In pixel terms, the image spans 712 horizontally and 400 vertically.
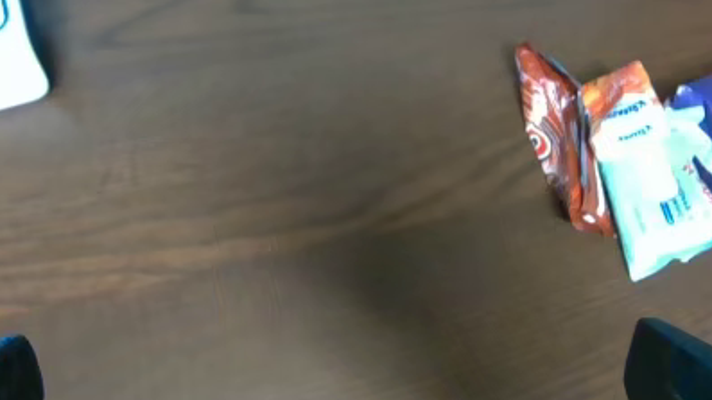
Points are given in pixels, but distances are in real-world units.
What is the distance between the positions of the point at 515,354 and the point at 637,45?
317 mm

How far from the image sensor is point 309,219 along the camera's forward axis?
442mm

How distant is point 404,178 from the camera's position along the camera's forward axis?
462 mm

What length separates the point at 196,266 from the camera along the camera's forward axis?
420mm

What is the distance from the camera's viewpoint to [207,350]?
15.43 inches

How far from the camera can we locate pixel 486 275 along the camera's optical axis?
427mm

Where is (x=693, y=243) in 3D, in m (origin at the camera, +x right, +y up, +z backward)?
(0.228, -0.029, -0.408)

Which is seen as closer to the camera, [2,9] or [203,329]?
[203,329]

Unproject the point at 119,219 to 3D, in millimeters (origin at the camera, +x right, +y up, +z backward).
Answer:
(-181, -15, -434)

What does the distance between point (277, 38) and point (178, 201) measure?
0.183 meters

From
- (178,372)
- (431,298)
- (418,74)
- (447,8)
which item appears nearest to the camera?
(178,372)

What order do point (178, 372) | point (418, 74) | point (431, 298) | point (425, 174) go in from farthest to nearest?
point (418, 74)
point (425, 174)
point (431, 298)
point (178, 372)

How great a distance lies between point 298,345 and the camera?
15.62 inches

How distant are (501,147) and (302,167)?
162mm

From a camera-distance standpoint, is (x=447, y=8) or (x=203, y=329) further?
(x=447, y=8)

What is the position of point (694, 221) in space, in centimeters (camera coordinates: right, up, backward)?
(22.9, -1.4, -40.8)

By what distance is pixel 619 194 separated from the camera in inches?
17.03

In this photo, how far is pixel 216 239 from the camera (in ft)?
1.413

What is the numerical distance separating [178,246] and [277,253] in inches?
2.90

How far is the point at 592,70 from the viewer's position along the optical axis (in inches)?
20.55

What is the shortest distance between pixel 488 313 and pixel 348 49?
0.260 m

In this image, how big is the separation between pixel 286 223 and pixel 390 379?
135mm

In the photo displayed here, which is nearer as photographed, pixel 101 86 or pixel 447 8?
pixel 101 86
